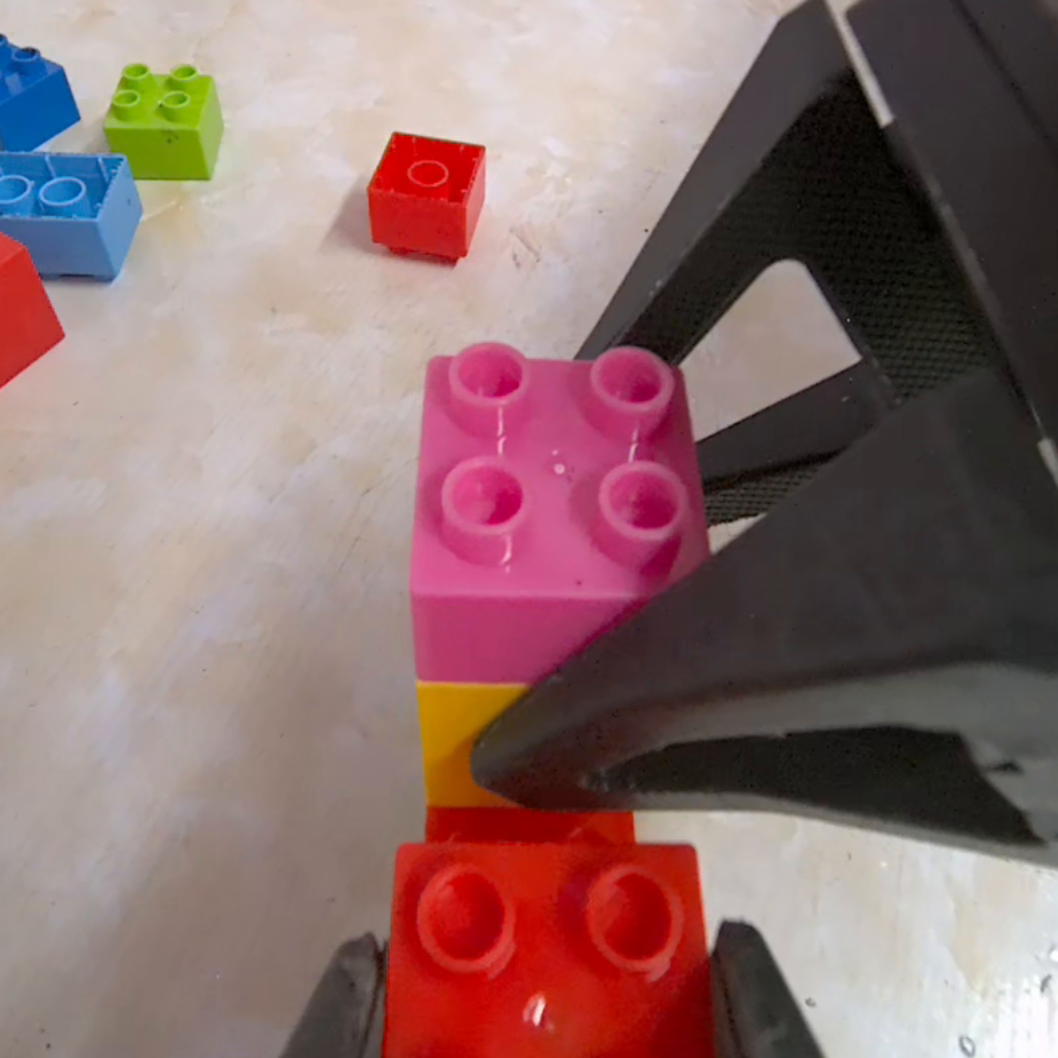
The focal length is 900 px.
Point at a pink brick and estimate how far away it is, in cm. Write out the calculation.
Pixel: (561, 511)
Opposite edges: (557, 665), (561, 362)
Span in pixels = sqrt((561 - 557)^2 + (665 - 362)^2) = 303 px
Real span ≈ 3.5 cm
Distance = focal length * real span / span in pixels = 900 * 3.5 / 303 = 10.4 cm
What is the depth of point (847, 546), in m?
0.073
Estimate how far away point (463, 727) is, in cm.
10.9
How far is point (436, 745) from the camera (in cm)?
11.1
